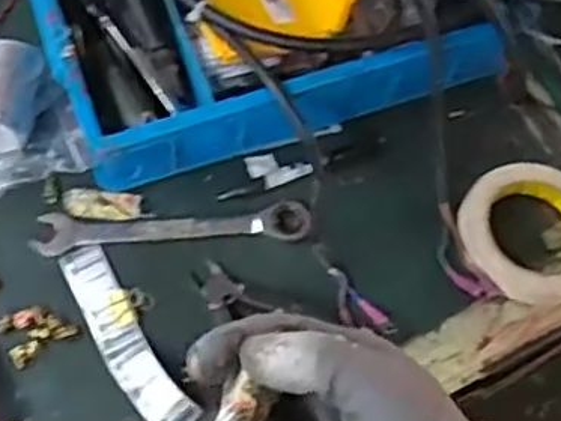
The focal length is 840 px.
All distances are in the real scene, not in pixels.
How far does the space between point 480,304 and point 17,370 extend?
345 millimetres

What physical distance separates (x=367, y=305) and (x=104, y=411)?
204mm

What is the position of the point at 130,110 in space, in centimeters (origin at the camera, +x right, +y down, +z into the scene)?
(-11.5, -7.7, 63.4)

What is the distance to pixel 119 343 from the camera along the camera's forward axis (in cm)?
61.5

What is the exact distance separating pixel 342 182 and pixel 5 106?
0.906ft

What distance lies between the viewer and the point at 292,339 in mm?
333

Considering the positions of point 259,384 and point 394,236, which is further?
point 394,236

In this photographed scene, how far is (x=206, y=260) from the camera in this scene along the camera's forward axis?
25.19 inches

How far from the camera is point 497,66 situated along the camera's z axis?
0.716 m

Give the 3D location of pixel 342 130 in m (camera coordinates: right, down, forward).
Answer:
(0.051, -0.067, 0.696)

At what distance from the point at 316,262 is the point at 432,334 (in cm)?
10.2

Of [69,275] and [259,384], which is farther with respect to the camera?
[69,275]

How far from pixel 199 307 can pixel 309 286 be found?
8.3 cm

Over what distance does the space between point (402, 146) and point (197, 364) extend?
1.239 feet

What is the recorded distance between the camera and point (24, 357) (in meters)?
0.602

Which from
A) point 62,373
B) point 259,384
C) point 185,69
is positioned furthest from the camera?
point 185,69

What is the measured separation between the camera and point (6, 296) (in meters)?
0.617

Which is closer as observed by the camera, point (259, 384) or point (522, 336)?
point (259, 384)

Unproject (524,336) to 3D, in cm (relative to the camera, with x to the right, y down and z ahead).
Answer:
(18.3, 9.3, 65.0)

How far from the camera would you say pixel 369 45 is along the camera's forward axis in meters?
0.692

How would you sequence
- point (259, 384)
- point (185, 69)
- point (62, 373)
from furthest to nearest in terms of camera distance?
point (185, 69), point (62, 373), point (259, 384)

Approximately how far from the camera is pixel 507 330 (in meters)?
0.645

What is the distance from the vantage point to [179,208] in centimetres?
65.8
